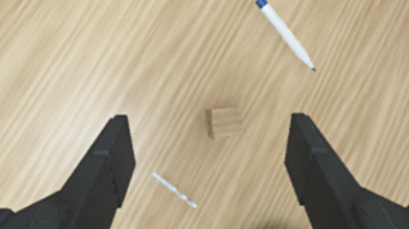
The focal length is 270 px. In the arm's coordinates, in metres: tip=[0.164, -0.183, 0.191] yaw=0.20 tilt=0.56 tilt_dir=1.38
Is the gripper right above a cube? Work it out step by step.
Cube: pixel (223, 122)
Where the gripper would land: (171, 120)
Error right in the picture ~ 0.049 m
Error up in the picture ~ -0.003 m
Picture right, in the arm's axes = (cos(yaw), sin(yaw)) = (cos(0.20), sin(0.20)) = (0.980, 0.199)
Picture up, in the arm's axes = (-sin(yaw), cos(yaw)) = (-0.199, 0.980)
Move = error right * picture right + error up * picture up = 0.049 * (0.980, 0.199) + (-0.003) * (-0.199, 0.980) = (0.049, 0.007) m
Target = tip + move = (0.164, -0.183) + (0.049, 0.007) = (0.213, -0.176) m
Length of the move = sqrt(0.049**2 + 0.007**2) = 0.049 m
Lined up (within 0.02 m)? 0.049 >= 0.02, so no
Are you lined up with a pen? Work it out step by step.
Pen: pixel (284, 31)
Where the gripper would land: (171, 120)
Error right in the picture ~ 0.128 m
Error up in the picture ~ 0.099 m
Picture right, in the arm's axes = (cos(yaw), sin(yaw)) = (cos(0.20), sin(0.20)) = (0.980, 0.199)
Picture up, in the arm's axes = (-sin(yaw), cos(yaw)) = (-0.199, 0.980)
Move = error right * picture right + error up * picture up = 0.128 * (0.980, 0.199) + 0.099 * (-0.199, 0.980) = (0.106, 0.122) m
Target = tip + move = (0.164, -0.183) + (0.106, 0.122) = (0.270, -0.061) m
Length of the move = sqrt(0.106**2 + 0.122**2) = 0.162 m
Lined up (within 0.02 m)? 0.162 >= 0.02, so no
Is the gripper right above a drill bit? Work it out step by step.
Drill bit: pixel (172, 188)
Where the gripper would land: (171, 120)
Error right in the picture ~ 0.000 m
Error up in the picture ~ -0.070 m
Picture right, in the arm's axes = (cos(yaw), sin(yaw)) = (cos(0.20), sin(0.20)) = (0.980, 0.199)
Picture up, in the arm's axes = (-sin(yaw), cos(yaw)) = (-0.199, 0.980)
Move = error right * picture right + error up * picture up = 0.000 * (0.980, 0.199) + (-0.070) * (-0.199, 0.980) = (0.014, -0.069) m
Target = tip + move = (0.164, -0.183) + (0.014, -0.069) = (0.178, -0.252) m
Length of the move = sqrt(0.014**2 + (-0.069)**2) = 0.070 m
Lined up (within 0.02 m)? 0.070 >= 0.02, so no
